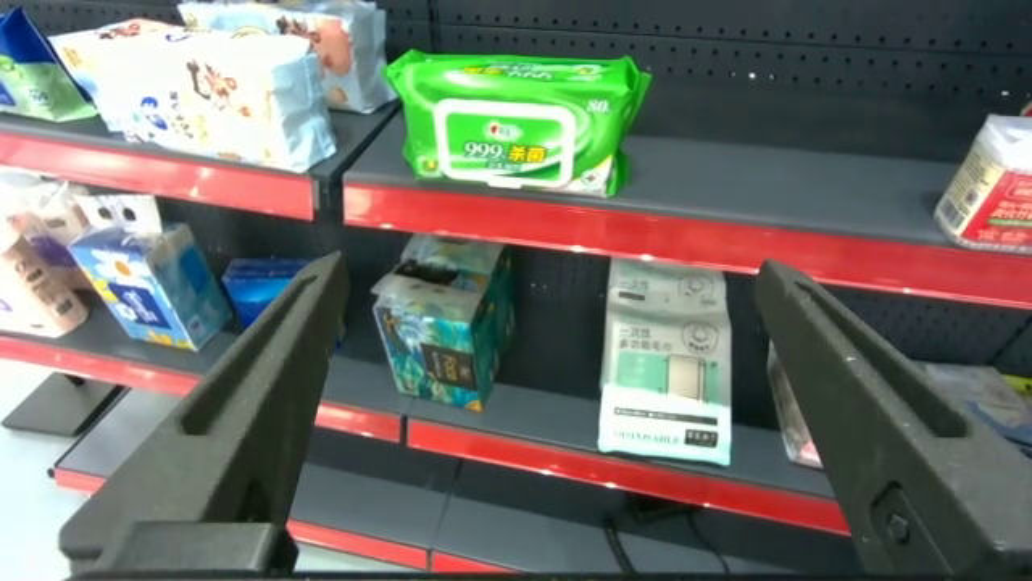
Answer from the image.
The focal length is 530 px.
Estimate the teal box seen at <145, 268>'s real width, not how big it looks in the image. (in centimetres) 15.7 centimetres
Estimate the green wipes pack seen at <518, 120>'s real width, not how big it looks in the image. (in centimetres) 10.4 centimetres
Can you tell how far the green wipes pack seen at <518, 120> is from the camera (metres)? 0.416 metres
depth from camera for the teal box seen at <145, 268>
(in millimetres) 701 millimetres
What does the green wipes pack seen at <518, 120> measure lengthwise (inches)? 7.0 inches
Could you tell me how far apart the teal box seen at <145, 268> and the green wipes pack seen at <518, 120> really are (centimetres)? 57.7 centimetres
